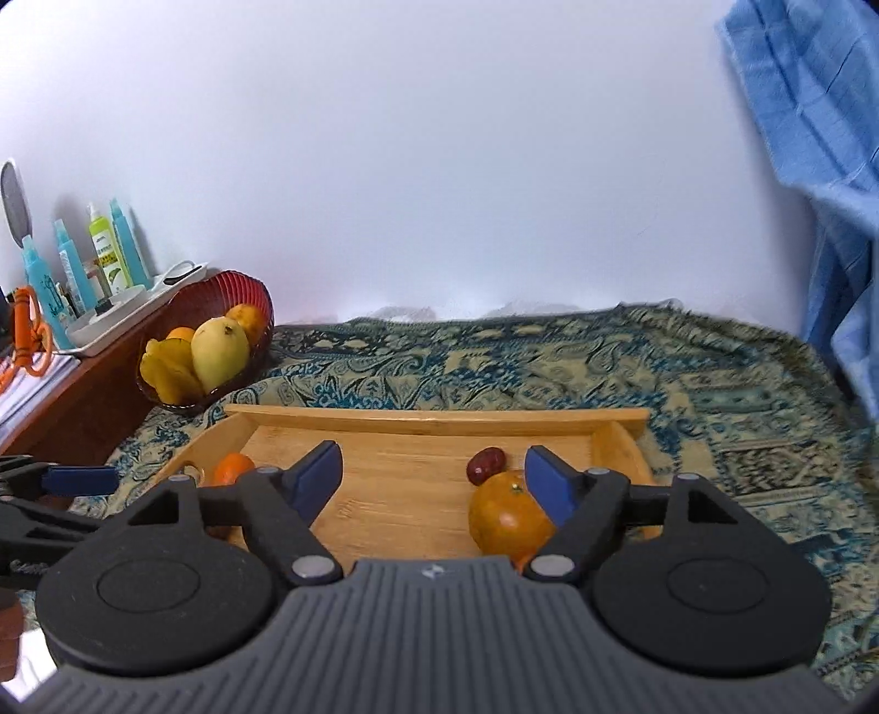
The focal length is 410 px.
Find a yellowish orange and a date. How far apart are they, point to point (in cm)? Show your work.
Yellowish orange: at (507, 517), depth ≈ 19.7 cm
Date: at (485, 463), depth ≈ 26.2 cm
Difference across the image ≈ 1.2 cm
Depth difference = 26.2 - 19.7 = 6.5 cm
Distance = √(difference across the image² + depth difference²) = √(1.2² + 6.5²) = 6.6 cm
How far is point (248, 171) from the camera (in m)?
0.570
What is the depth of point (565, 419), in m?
0.283
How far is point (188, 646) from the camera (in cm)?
3.4
